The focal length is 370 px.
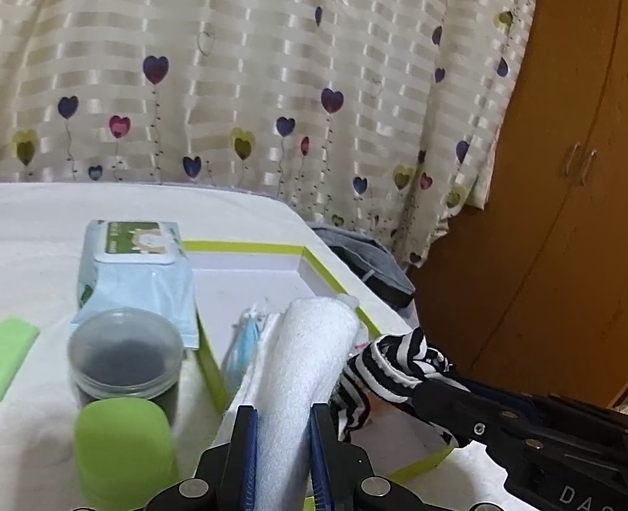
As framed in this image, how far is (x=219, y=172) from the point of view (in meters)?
0.81

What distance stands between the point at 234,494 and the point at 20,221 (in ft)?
1.56

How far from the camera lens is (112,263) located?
23.6 cm

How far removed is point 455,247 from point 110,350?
1068 mm

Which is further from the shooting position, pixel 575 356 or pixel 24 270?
pixel 575 356

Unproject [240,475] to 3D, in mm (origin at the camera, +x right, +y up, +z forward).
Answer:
(-17, -52, 76)

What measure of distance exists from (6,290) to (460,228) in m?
1.11

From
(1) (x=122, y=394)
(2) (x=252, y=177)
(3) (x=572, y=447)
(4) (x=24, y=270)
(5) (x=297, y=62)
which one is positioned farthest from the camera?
(2) (x=252, y=177)

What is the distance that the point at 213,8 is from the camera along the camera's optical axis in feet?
1.92

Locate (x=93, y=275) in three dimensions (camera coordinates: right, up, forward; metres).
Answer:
(-0.156, -0.009, 0.230)

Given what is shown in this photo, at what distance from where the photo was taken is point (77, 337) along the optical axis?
17.7cm

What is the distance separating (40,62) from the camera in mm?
480

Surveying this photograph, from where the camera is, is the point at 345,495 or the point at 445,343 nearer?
the point at 345,495

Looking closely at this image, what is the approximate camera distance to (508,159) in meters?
0.94

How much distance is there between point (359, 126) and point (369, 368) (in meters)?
0.84

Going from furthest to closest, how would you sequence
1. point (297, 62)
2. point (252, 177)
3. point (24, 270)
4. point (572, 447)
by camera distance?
point (252, 177)
point (297, 62)
point (24, 270)
point (572, 447)

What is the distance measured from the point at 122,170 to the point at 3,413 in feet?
2.13

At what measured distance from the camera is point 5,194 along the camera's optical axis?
414 millimetres

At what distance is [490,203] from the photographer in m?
1.00

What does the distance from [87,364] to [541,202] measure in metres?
1.03

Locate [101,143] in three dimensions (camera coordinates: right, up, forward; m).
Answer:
(-0.418, 0.245, 0.640)

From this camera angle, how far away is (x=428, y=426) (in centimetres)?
25.7
